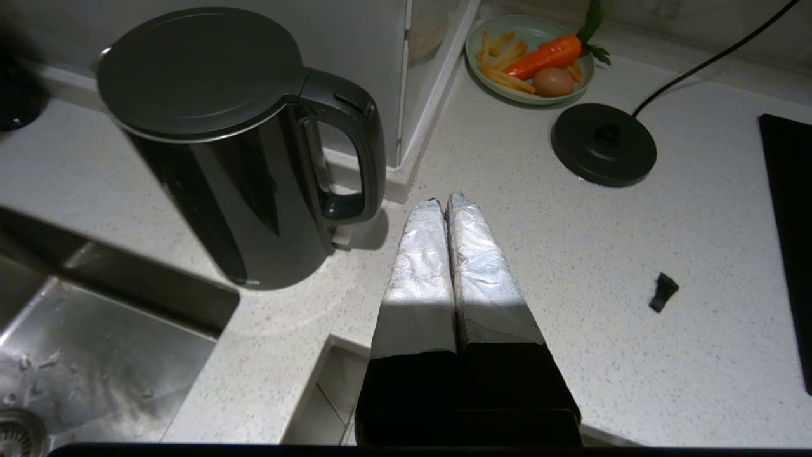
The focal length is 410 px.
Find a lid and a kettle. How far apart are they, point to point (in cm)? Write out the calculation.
Lid: at (201, 72), depth ≈ 25.6 cm
Kettle: at (218, 103), depth ≈ 24.5 cm
Difference in the image plane ≈ 2.9 cm
Depth difference = 25.6 − 24.5 = 1.1 cm
Total distance = √(difference in the image plane² + depth difference²) = √(2.9² + 1.1²) = 3.1 cm
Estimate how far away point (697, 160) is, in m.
0.583
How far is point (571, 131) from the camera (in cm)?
56.9
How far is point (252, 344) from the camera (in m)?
0.403
